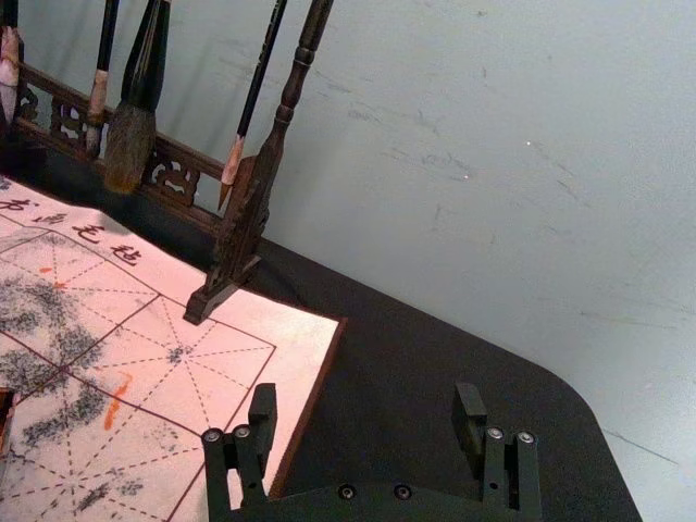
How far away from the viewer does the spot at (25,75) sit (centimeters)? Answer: 34.6 cm or so.
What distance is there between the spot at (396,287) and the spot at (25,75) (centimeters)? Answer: I'd say 38.6 cm.
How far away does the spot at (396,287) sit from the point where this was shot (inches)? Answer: Around 18.6 in.
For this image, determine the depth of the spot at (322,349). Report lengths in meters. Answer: Roughly 0.345 m.
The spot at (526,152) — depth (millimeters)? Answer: It's 402 mm away.
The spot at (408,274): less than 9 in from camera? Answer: no
